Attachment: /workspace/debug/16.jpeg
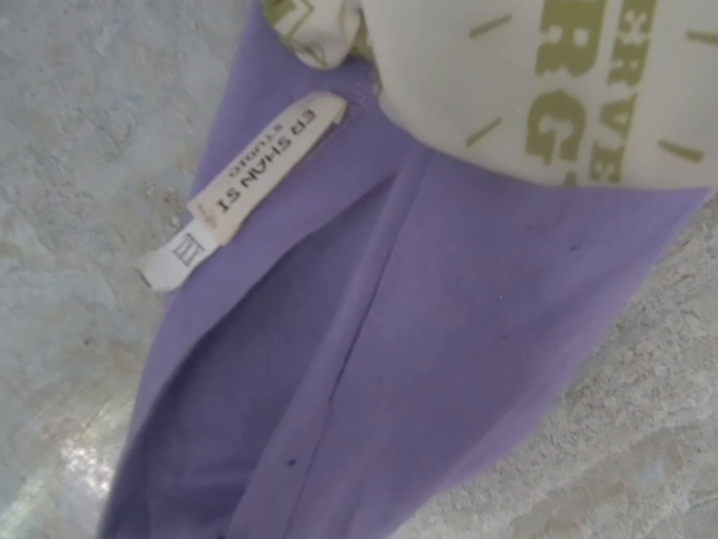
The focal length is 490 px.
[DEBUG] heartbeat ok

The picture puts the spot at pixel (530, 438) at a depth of 13.4 cm.
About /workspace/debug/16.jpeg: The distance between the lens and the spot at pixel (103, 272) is 12.5 cm.
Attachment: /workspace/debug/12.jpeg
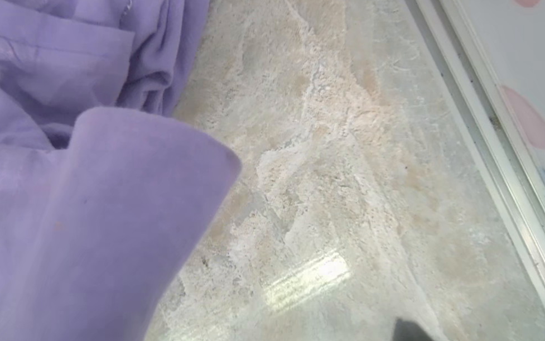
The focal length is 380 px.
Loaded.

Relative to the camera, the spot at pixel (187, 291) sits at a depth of 24.4 cm.
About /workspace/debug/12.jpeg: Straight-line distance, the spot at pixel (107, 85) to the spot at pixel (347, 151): 15.5 cm.
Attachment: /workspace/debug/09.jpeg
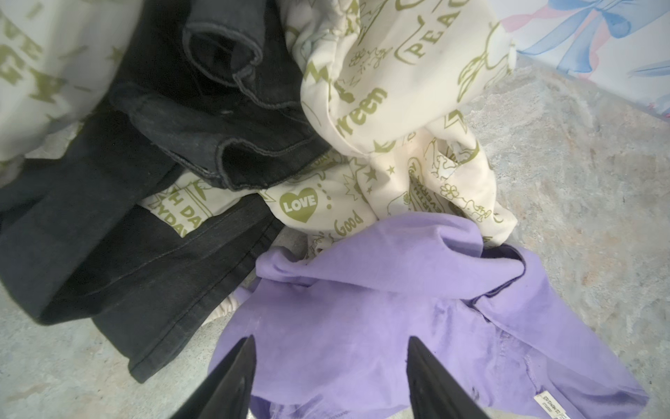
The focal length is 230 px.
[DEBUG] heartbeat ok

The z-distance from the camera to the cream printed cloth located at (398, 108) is 11.6 cm.
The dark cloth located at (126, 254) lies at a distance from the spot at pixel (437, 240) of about 21.9 cm.
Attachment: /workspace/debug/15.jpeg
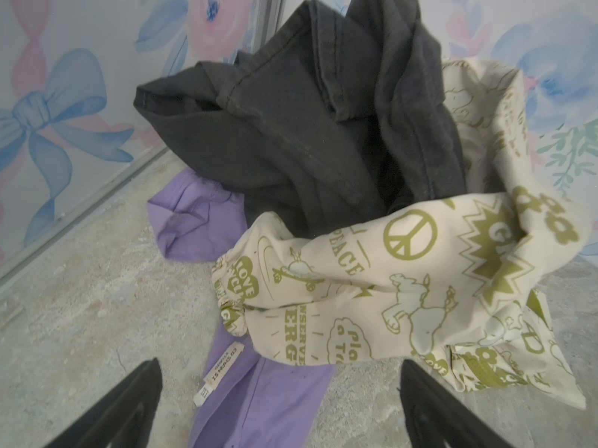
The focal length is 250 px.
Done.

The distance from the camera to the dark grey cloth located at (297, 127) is 20.8 cm.
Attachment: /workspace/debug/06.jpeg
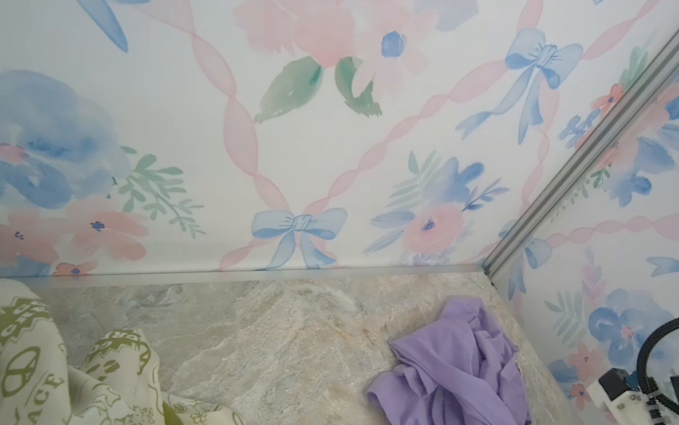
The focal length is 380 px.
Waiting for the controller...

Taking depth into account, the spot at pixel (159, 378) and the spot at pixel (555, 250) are 72.8 cm apart.
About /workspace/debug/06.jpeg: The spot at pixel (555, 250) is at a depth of 74.9 cm.
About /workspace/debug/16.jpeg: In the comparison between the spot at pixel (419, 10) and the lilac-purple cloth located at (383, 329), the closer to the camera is the spot at pixel (419, 10).
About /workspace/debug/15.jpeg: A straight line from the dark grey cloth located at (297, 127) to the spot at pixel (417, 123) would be 8.9 cm long.
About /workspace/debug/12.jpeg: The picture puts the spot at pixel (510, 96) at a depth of 31.5 cm.
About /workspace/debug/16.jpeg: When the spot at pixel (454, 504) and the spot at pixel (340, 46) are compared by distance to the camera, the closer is the spot at pixel (340, 46).
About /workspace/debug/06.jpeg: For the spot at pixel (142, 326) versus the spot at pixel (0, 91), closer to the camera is the spot at pixel (0, 91).
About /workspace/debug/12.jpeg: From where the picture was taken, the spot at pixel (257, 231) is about 24.9 cm away.
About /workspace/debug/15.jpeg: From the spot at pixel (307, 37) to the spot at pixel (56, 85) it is 22.2 cm.
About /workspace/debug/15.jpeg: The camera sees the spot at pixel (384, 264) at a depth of 17.0 cm.
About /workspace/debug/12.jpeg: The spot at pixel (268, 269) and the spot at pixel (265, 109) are 9.8 cm apart.
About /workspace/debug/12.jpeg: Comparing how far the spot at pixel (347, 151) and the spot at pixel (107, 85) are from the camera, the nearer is the spot at pixel (107, 85).
